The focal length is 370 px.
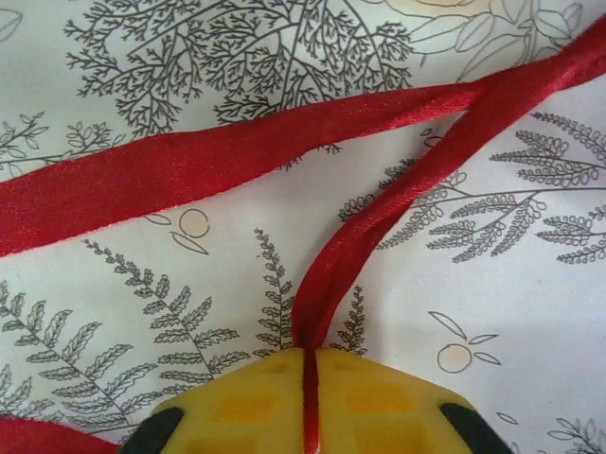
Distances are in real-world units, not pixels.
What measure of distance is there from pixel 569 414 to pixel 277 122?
0.104m

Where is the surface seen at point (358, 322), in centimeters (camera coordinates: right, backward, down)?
(1.3, -9.3, 2.4)

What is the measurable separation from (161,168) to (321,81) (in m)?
0.044

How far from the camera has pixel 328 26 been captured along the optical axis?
3.37 inches

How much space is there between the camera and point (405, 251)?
9.1 centimetres

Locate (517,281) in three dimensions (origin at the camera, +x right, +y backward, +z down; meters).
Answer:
(0.052, -0.091, 0.014)

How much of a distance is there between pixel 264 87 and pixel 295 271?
45mm

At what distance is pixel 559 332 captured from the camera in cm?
9.2

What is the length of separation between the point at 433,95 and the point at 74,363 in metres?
0.112

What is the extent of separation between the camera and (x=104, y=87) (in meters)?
0.088

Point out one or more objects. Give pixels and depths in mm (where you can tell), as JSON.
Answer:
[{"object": "ribbon strand", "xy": [378, 218]}, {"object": "printed tablecloth", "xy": [142, 311], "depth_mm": 94}]

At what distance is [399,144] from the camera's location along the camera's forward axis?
8.8 cm

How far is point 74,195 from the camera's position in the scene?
90mm

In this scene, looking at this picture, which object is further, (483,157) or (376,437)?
(483,157)

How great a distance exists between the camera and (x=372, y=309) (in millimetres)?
92

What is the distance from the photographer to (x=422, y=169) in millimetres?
87

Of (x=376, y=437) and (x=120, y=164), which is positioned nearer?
(x=376, y=437)
